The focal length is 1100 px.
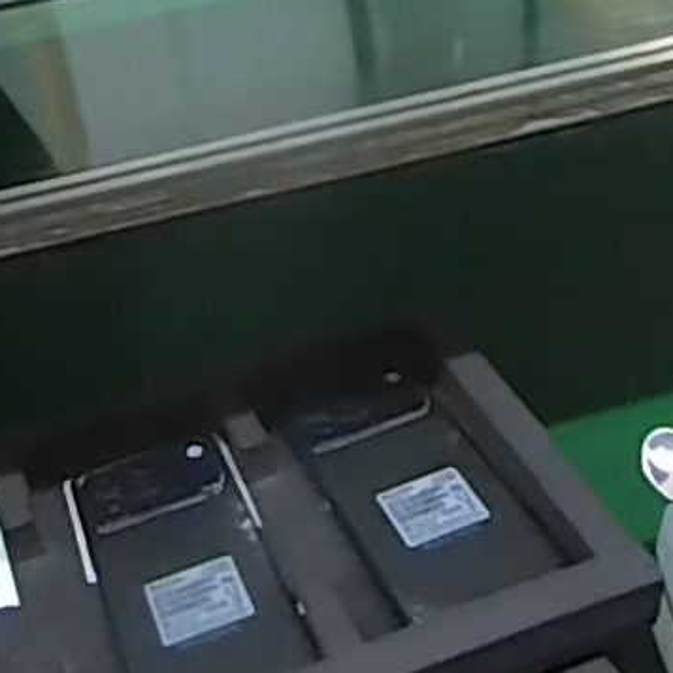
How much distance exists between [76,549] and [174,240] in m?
0.405

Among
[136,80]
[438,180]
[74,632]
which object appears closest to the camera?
[74,632]

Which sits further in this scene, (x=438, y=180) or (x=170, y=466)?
(x=438, y=180)

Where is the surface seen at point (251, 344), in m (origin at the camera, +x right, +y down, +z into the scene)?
(-0.069, 0.006, 0.896)

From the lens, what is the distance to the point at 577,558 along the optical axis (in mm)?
468

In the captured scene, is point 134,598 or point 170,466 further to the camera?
point 170,466

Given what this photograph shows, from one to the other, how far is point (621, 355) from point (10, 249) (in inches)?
20.11

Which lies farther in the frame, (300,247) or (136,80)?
(136,80)

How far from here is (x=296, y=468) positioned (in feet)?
1.759

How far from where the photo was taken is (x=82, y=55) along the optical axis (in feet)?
7.340

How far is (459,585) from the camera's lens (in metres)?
0.466

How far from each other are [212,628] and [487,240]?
0.507m

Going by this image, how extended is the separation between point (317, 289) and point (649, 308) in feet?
0.925

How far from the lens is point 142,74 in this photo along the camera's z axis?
2.328 metres

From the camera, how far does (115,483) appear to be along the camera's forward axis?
21.24 inches

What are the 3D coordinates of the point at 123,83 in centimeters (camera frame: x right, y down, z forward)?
(-45.2, -53.7, 231.0)

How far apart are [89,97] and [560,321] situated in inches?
64.49

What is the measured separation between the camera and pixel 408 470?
0.524 m

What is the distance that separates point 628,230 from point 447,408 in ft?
1.369

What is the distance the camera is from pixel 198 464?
0.541 metres

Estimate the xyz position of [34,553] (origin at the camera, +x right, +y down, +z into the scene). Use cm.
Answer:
(-14.3, 10.3, 51.5)

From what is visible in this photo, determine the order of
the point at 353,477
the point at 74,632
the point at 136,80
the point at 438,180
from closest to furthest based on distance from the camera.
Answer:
the point at 74,632, the point at 353,477, the point at 438,180, the point at 136,80

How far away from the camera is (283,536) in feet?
1.644
